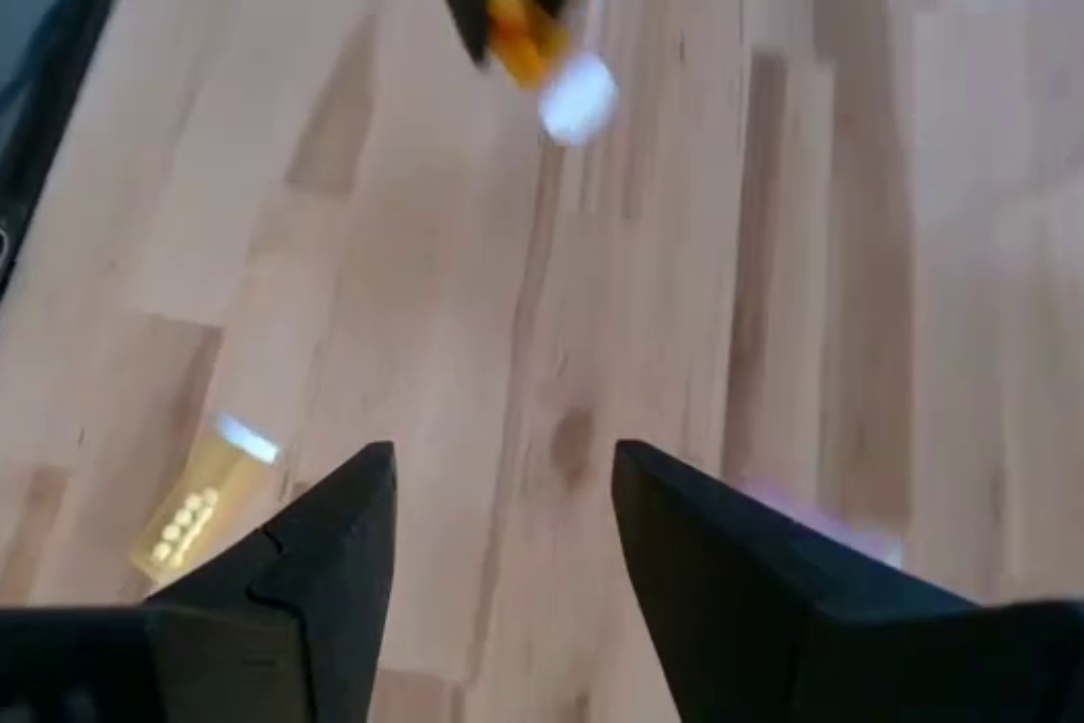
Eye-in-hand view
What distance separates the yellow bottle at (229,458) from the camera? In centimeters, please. 27.0 cm.
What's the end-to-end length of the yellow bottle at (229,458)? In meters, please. 0.068 m.
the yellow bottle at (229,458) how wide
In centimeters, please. 2.5 cm.
